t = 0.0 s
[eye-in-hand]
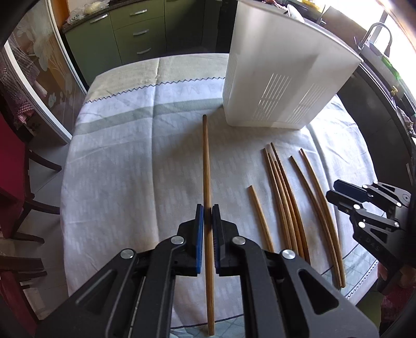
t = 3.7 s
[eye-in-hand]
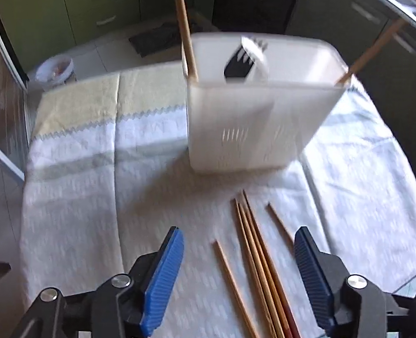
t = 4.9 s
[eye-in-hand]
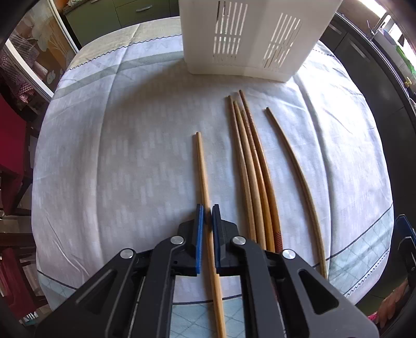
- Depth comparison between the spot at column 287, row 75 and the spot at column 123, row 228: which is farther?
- The spot at column 287, row 75.
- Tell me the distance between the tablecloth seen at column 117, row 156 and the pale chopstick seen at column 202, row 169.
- 83 millimetres.
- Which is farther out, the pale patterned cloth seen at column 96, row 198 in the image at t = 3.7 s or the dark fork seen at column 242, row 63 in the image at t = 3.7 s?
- The pale patterned cloth.
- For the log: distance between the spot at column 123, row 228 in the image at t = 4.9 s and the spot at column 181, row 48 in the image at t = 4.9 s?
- 231 millimetres.
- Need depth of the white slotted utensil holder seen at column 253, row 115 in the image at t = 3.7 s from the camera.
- 211 millimetres.
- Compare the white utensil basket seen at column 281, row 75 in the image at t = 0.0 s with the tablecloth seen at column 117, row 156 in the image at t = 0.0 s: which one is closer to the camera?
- The white utensil basket.
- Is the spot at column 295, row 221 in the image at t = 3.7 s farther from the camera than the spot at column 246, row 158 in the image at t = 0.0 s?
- Yes.
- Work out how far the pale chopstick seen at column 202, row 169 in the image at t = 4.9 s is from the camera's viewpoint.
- 135 millimetres.
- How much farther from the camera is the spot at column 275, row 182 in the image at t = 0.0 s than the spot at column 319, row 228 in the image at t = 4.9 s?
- 57 millimetres.
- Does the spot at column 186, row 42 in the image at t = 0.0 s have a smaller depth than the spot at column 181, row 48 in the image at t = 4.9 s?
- No.
